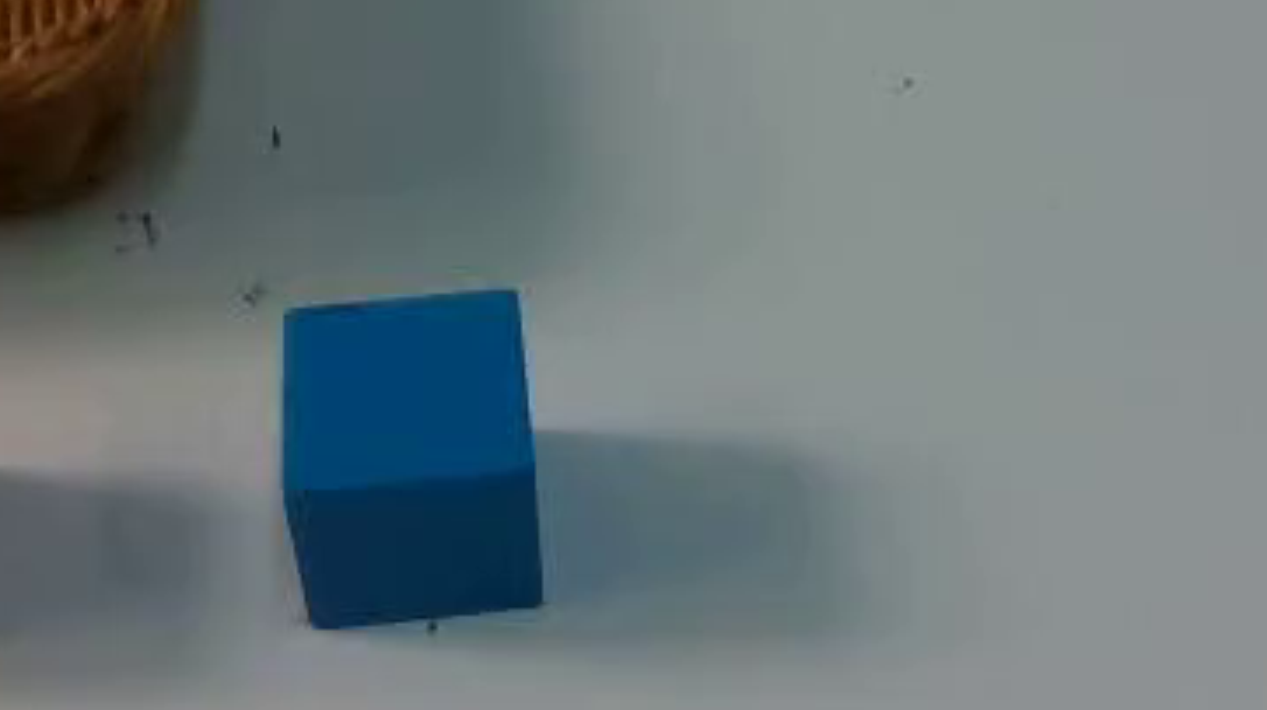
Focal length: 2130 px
The real width of the blue cube is roughly 48 mm.
The image puts the blue cube at a depth of 417 mm.
